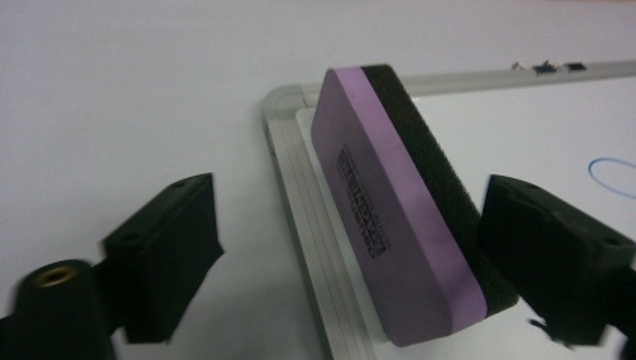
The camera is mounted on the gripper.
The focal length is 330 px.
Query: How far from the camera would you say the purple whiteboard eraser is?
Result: roughly 4.1 in
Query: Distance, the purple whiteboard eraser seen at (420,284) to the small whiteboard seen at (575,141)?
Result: roughly 7.4 in
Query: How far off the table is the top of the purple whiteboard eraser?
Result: roughly 2.3 in
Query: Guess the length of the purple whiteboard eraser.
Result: roughly 4.2 in
